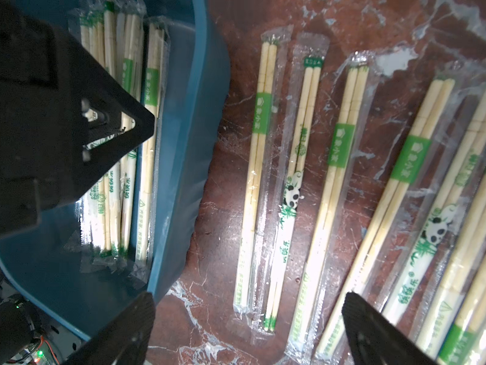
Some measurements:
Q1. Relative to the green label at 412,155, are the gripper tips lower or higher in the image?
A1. The gripper tips are lower in the image.

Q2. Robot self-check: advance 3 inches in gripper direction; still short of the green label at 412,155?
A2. No.

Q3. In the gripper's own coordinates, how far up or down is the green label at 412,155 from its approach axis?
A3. It's 1.8 inches up in the gripper's frame.

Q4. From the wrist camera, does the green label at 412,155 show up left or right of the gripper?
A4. Should be right.

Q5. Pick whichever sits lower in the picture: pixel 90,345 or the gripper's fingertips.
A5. Pixel 90,345 is lower in the picture.

